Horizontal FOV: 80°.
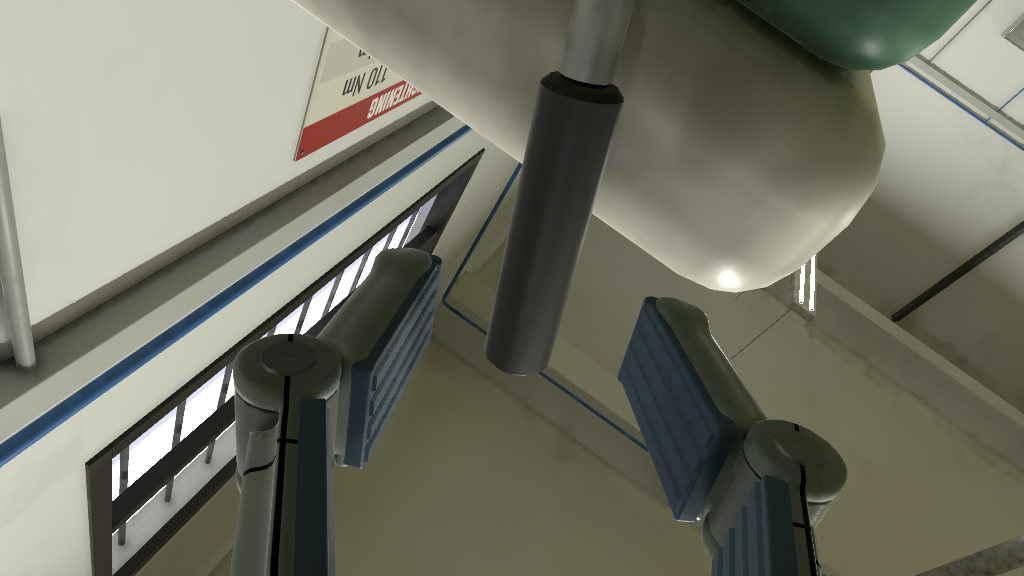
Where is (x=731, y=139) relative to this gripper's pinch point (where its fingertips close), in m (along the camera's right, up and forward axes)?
(0.056, 0.053, 0.040)

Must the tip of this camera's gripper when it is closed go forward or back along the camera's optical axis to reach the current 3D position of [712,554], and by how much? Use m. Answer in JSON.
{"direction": "back", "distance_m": 0.025}

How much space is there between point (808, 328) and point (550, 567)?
4.637m

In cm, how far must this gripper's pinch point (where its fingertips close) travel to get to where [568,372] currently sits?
400.1

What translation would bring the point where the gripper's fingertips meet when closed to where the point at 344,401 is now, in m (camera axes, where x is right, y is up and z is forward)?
(-0.031, -0.006, -0.031)

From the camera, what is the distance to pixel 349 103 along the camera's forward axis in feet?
3.477

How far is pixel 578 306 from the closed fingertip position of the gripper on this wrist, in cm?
520.0

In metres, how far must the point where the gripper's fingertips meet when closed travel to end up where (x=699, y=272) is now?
0.091

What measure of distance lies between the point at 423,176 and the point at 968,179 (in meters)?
7.224

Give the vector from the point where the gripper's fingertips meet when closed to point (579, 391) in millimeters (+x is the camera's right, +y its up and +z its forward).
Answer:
(445, -678, 3920)

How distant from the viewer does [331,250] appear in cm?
148.1

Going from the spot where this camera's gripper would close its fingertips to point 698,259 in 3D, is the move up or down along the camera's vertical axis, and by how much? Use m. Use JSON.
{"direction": "up", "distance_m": 0.021}

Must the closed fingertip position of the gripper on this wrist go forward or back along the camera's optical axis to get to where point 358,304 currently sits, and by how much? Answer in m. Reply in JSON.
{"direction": "back", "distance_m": 0.020}

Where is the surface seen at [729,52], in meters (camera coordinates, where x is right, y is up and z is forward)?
(0.059, 0.064, 0.164)

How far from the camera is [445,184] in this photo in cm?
205.1

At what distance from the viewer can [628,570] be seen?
12.541ft

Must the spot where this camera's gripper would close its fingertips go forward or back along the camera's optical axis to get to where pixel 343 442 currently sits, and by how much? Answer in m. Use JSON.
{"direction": "back", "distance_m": 0.027}

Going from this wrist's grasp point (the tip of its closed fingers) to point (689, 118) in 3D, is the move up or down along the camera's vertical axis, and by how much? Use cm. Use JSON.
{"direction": "up", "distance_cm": 5.9}

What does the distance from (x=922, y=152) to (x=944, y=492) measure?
3589mm

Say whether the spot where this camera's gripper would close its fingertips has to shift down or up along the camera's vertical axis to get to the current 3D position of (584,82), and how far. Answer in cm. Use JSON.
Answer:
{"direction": "up", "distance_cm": 6.1}
